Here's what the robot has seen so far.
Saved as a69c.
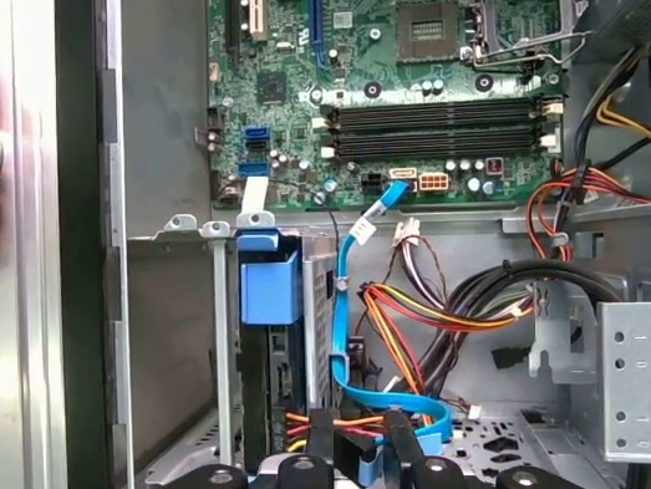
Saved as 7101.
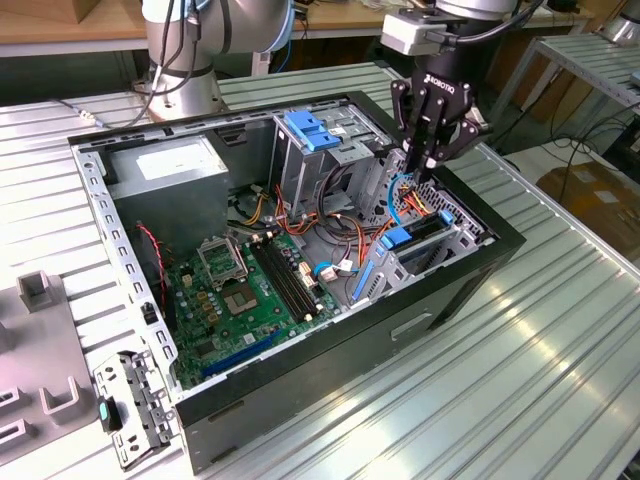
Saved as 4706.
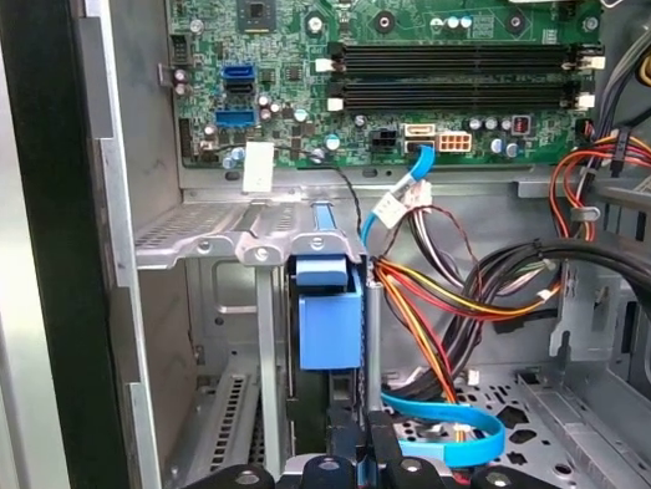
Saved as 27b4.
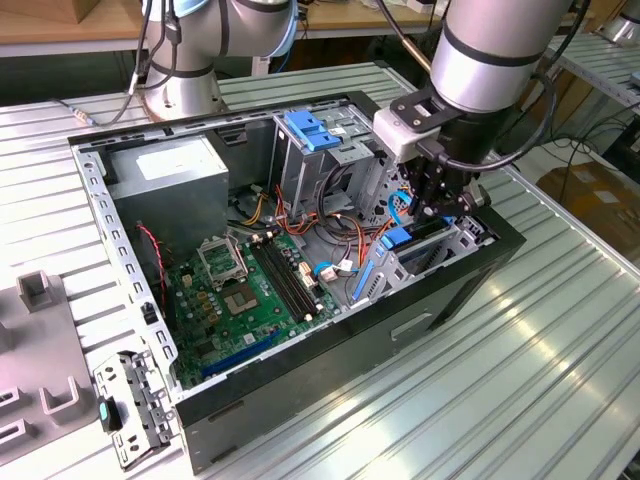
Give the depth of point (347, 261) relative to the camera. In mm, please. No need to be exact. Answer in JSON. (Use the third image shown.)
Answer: {"answer_mm": 172}
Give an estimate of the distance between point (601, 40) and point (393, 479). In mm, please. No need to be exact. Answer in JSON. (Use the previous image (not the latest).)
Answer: {"answer_mm": 296}
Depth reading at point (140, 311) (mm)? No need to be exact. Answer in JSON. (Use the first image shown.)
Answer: {"answer_mm": 268}
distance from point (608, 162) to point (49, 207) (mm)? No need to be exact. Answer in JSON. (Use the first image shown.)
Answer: {"answer_mm": 427}
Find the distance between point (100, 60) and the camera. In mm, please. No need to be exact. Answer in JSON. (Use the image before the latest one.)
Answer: {"answer_mm": 135}
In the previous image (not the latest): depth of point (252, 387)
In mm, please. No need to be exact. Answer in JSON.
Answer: {"answer_mm": 305}
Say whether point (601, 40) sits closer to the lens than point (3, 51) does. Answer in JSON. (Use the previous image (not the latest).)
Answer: {"answer": false}
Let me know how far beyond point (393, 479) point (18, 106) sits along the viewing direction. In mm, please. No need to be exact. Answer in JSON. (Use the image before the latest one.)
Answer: {"answer_mm": 22}
